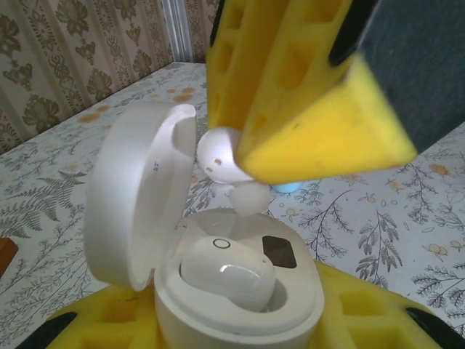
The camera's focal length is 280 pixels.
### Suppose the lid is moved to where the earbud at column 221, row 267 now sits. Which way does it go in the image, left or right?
right

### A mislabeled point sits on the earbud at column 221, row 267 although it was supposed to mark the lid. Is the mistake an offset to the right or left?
right

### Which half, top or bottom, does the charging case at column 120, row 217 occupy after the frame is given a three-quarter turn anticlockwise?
top

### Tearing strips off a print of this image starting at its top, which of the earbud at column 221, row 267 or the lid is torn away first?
the lid

